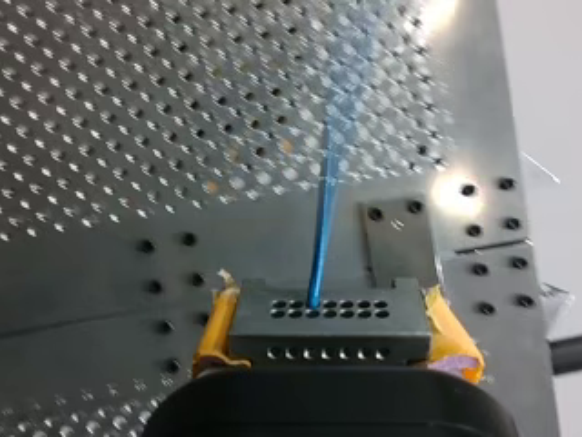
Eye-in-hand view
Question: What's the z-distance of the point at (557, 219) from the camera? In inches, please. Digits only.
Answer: 17

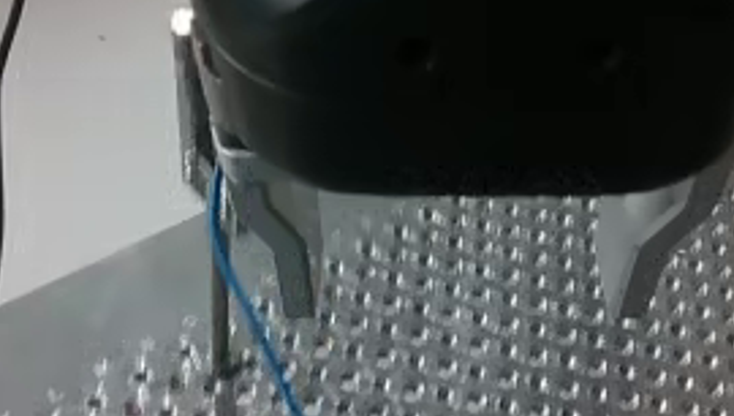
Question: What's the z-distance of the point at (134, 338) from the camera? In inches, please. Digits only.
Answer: 14

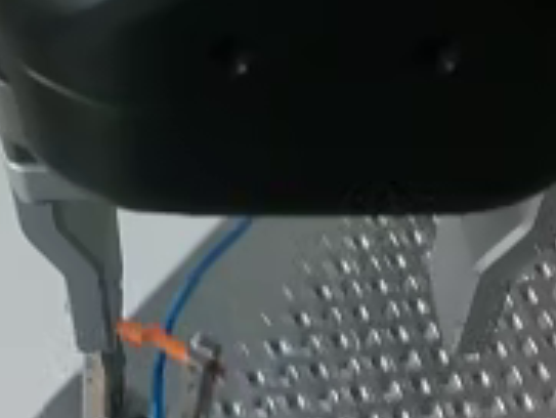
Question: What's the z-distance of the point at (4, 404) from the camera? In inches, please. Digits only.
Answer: 14

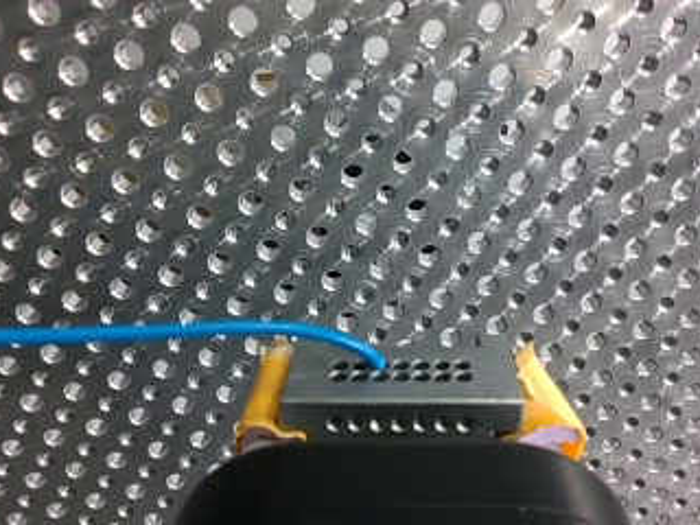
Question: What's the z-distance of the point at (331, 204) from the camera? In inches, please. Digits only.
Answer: 10

